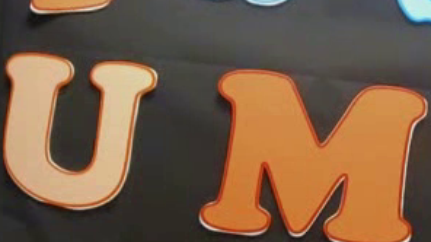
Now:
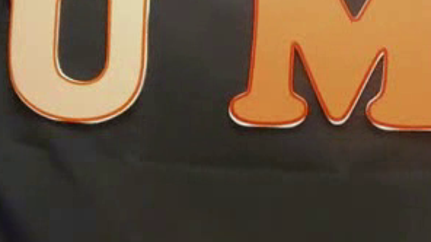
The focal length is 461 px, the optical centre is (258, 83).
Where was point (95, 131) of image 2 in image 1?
[77, 216]
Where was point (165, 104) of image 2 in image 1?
[142, 202]
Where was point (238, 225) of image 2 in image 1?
out of view
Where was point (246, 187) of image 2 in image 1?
out of view
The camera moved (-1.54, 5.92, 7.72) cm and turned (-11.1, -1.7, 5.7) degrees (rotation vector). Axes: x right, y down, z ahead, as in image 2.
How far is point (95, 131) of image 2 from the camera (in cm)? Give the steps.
Same point in image 1: (77, 216)
Lens distortion: too large to triangulate
Estimated depth ~ 69.9 cm
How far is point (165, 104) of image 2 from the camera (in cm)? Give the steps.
Same point in image 1: (142, 202)
Lens distortion: too large to triangulate
Estimated depth ~ 68.3 cm
